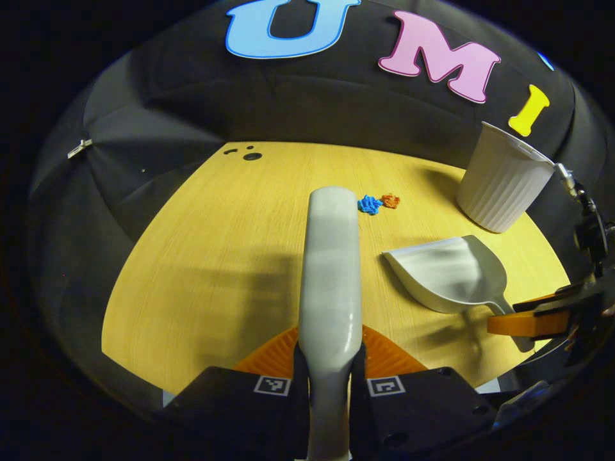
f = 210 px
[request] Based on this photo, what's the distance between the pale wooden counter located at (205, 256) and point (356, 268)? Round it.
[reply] 27 centimeters.
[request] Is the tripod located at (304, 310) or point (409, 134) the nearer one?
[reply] No tripod in view, so I can't say.
